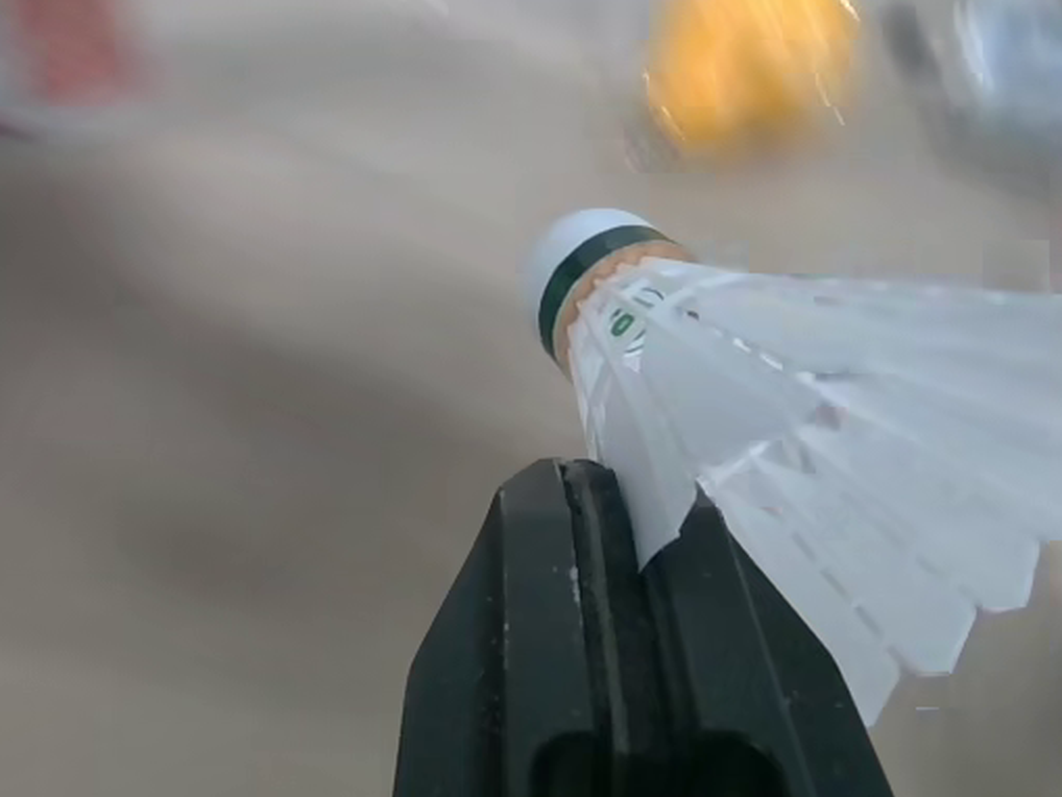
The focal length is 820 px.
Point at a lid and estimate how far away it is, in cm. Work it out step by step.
Location: (583, 238)
Opposite edges: (532, 309), (632, 213)
Span in the image = sqrt((632 - 532)**2 + (309 - 213)**2) = 139 px
Physical span ~ 2.1 cm
Depth = focal length * physical span / span in the image = 820 * 2.1 / 139 = 12.4 cm
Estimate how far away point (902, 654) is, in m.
0.106
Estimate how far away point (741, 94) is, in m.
0.287
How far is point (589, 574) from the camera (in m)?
0.068
